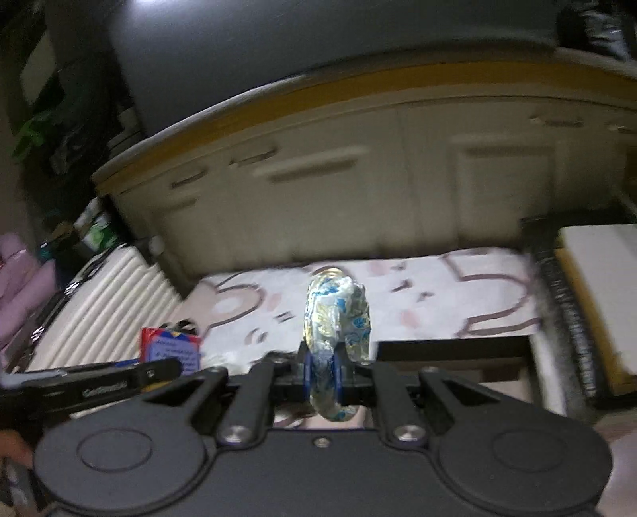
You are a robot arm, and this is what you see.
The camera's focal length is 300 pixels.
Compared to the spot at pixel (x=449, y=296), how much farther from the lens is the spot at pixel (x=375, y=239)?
The spot at pixel (x=375, y=239) is farther by 115 mm.
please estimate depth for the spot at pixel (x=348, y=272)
Depth: 563 mm.
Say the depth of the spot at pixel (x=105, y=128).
553 mm from the camera.
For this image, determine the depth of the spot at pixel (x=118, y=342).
The depth is 502 mm.
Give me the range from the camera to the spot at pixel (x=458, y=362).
Maybe 340 mm.
